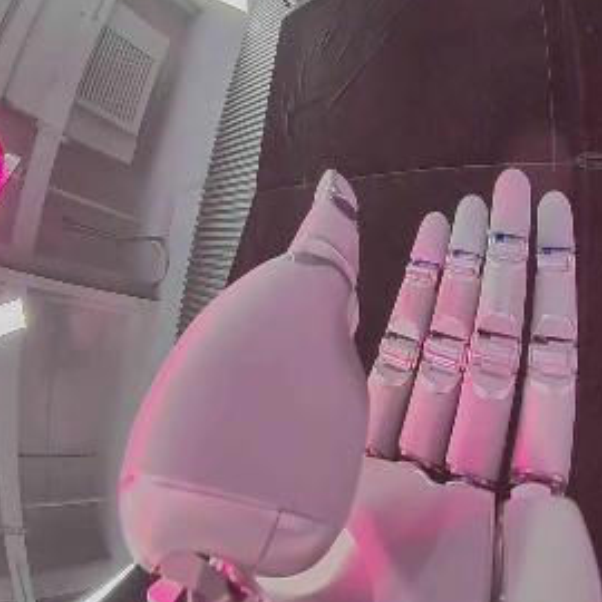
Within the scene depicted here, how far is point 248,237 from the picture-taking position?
3.734 ft

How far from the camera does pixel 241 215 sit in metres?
1.242

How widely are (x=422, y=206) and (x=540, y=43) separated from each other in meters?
0.473

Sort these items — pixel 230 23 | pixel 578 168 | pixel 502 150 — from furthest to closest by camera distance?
1. pixel 230 23
2. pixel 502 150
3. pixel 578 168

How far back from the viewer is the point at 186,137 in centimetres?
175.2

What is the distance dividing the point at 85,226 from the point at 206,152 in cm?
95.4

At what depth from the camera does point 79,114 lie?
1.565 metres

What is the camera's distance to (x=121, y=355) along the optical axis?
1.747 meters

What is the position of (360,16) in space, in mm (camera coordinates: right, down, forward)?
(195, -824, 893)

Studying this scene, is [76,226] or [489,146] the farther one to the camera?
[76,226]

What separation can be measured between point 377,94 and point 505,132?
1.308ft

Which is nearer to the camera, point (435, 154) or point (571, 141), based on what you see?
point (571, 141)

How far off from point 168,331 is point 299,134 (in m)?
1.136

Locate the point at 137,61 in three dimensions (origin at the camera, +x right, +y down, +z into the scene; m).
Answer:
(-1.200, -1.329, 1.737)

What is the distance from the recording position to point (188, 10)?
6.039 feet

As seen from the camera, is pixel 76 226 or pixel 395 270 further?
pixel 76 226

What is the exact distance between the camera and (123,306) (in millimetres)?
1797

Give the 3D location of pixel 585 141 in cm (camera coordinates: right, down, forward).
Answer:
(60.1, -27.1, 42.9)

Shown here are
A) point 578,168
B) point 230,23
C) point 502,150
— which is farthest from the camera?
point 230,23

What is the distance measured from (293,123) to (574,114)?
89.9 cm

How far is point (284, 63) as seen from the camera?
45.08 inches

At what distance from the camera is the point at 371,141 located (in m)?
0.811

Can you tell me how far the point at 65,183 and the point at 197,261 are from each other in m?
1.130
